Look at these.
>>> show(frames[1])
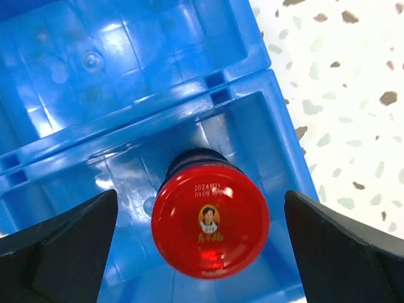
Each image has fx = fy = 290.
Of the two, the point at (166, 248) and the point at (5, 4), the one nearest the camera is the point at (166, 248).
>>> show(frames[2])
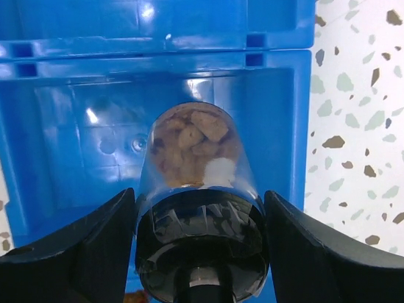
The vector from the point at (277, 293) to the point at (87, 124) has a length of 238 millimetres.
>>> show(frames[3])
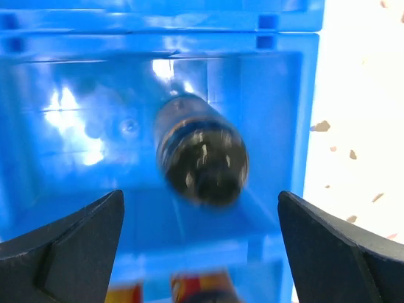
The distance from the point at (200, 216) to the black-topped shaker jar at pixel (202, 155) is 85 millimetres.
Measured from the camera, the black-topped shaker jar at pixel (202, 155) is 177 millimetres away.
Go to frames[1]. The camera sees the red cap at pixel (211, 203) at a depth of 155 millimetres.
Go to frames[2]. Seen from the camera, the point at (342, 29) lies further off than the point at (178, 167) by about 151 millimetres.
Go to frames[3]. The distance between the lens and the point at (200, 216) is 244 millimetres.
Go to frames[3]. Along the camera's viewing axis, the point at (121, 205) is 146 millimetres out.
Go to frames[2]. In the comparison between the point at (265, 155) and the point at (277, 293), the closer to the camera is the point at (277, 293).
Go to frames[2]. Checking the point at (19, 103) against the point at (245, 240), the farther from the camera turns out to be the point at (19, 103).
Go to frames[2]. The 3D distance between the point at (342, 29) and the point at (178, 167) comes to 248 millimetres.
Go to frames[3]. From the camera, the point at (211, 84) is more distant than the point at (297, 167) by 80 millimetres.
